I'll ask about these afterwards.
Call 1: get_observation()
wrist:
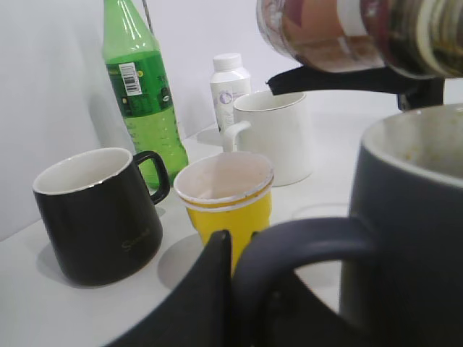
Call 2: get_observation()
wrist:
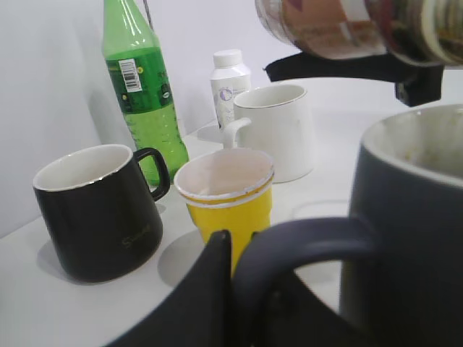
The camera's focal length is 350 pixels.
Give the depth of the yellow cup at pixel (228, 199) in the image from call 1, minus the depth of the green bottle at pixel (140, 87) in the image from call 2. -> -15.3 centimeters
